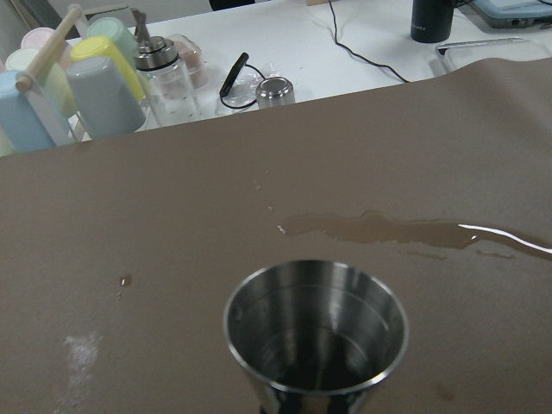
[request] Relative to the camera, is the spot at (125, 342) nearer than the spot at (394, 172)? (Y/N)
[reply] Y
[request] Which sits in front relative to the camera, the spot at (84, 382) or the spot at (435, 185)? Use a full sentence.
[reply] The spot at (84, 382) and the spot at (435, 185) differ in depth, and the closer of them is the spot at (84, 382).
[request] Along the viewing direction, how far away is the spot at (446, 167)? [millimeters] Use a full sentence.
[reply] Measured from the camera, the spot at (446, 167) is 340 millimeters away.
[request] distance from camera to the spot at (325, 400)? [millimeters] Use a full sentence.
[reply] Relative to the camera, the spot at (325, 400) sits at a depth of 140 millimeters.
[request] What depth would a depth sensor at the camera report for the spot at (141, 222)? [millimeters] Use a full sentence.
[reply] Relative to the camera, the spot at (141, 222) sits at a depth of 345 millimeters.
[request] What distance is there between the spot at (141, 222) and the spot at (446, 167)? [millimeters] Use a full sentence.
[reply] The actual distance between the spot at (141, 222) and the spot at (446, 167) is close to 264 millimeters.
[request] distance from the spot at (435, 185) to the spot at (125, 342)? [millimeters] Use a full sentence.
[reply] Measured point to point, the spot at (435, 185) and the spot at (125, 342) are 261 millimeters apart.
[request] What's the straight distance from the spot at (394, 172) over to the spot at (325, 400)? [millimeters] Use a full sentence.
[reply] The 3D distance between the spot at (394, 172) and the spot at (325, 400) comes to 242 millimeters.
